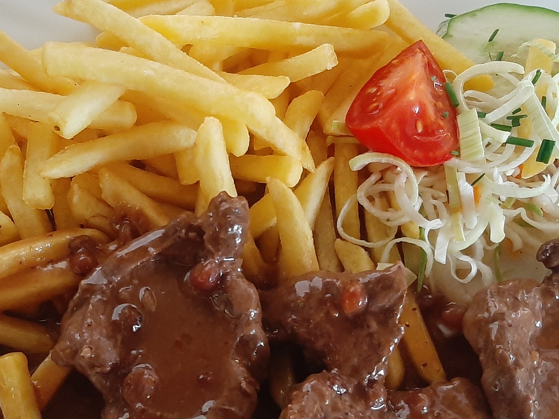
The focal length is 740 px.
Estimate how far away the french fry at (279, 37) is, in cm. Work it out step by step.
Edges: (147, 26), (388, 39)
True size ≈ 6.8 cm
Size in the image = √((388 - 147)² + (39 - 26)²) = 241 px
Depth = focal length × true size / size in the image = 740 × 6.8 / 241 = 20.9 cm
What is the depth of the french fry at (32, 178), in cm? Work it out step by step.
Edges: (43, 122), (37, 209)
True size ≈ 2.4 cm
Size in the image = √((43 - 37)² + (209 - 122)²) = 87 px
Depth = focal length × true size / size in the image = 740 × 2.4 / 87 = 20.4 cm
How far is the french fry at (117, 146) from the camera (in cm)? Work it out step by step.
Edges: (38, 166), (194, 130)
True size ≈ 4.2 cm
Size in the image = √((194 - 38)² + (166 - 130)²) = 160 px
Depth = focal length × true size / size in the image = 740 × 4.2 / 160 = 19.4 cm
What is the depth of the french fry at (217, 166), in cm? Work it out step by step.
Edges: (204, 119), (208, 205)
True size ≈ 2.3 cm
Size in the image = √((208 - 204)² + (205 - 119)²) = 86 px
Depth = focal length × true size / size in the image = 740 × 2.3 / 86 = 19.8 cm
